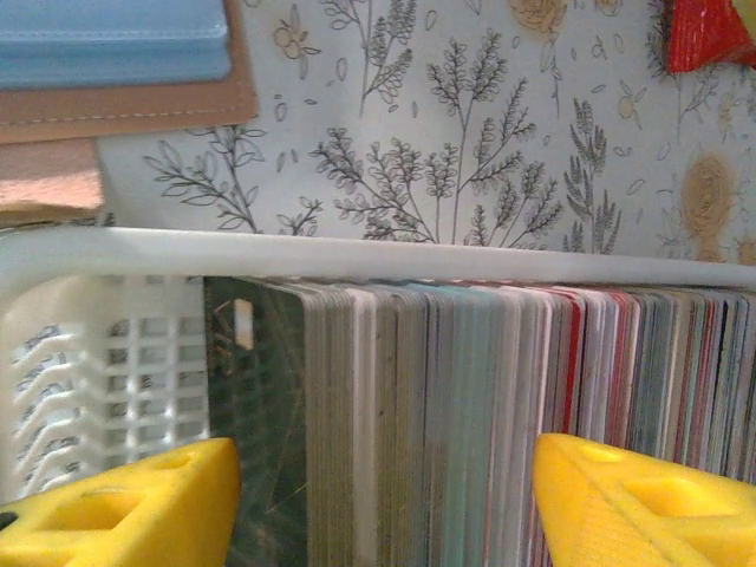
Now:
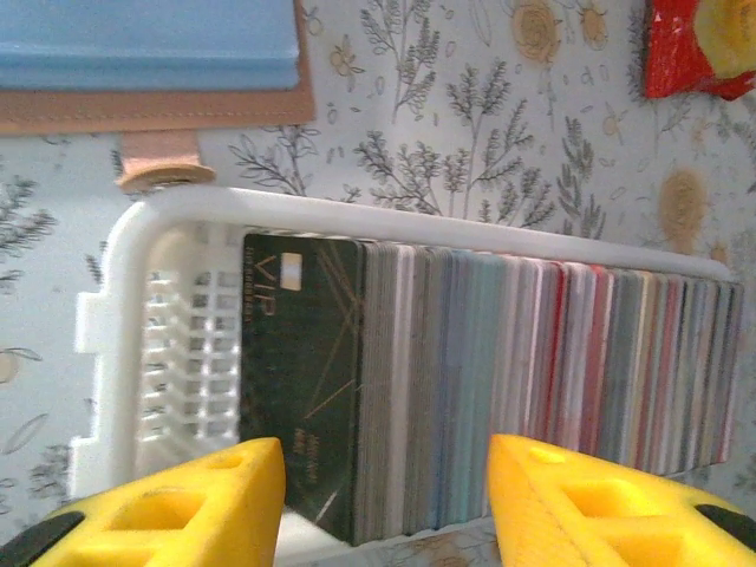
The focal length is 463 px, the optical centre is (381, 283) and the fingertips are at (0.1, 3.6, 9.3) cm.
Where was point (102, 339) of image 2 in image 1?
out of view
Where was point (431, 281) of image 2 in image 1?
[402, 339]
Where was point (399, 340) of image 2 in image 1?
[361, 421]
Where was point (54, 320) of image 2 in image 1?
out of view
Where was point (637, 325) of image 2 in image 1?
[668, 362]
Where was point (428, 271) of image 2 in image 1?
[397, 325]
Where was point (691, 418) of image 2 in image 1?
[730, 460]
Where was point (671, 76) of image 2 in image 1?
[699, 44]
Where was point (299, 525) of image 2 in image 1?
out of view
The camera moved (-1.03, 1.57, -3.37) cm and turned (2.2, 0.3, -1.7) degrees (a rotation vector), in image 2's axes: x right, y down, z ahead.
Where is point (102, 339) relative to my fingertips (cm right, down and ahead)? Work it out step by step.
Match in image 1: out of view, so can't triangulate
Estimated depth: about 10.9 cm
Right of the camera = (x - centre x) * depth / focal length = (102 - 381) * 10.9 / 463 = -6.6 cm
Down from the camera = (y - centre y) * depth / focal length = (339 - 283) * 10.9 / 463 = 1.3 cm
Offset = (right, down, depth) - fingertips = (-6.6, 1.3, 10.9) - (0.1, 3.6, 9.3) = (-6.7, -2.3, 1.6) cm
Between the fingers? no
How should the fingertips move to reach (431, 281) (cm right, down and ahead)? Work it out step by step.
Match in image 1: (402, 339)
Lens distortion: small
Without the rotation = (402, 339) rotated by (-2.2, -0.3, 1.7) degrees = (398, 358)
Shift in y = 358 - 281 = 77 px
Pixels from centre = 358 - 283 = 75 px
Depth = (focal length * move down - pixels from centre * move ahead) / shift = (463 * 1.57 - 75 * (-3.37)) / 77 = (726.91 - (-252.75)) / 77 = 979.66 / 77 = 12.7 cm
Right of the camera = (x - centre x) * depth / focal length = (431 - 381) * 12.7 / 463 = 1.4 cm
Down from the camera = (y - centre y) * depth / focal length = (281 - 283) * 12.7 / 463 = -0.1 cm
Offset = (right, down, depth) - fingertips = (1.4, -0.1, 12.7) - (0.1, 3.6, 9.3) = (1.3, -3.7, 3.4) cm
Between the fingers? no
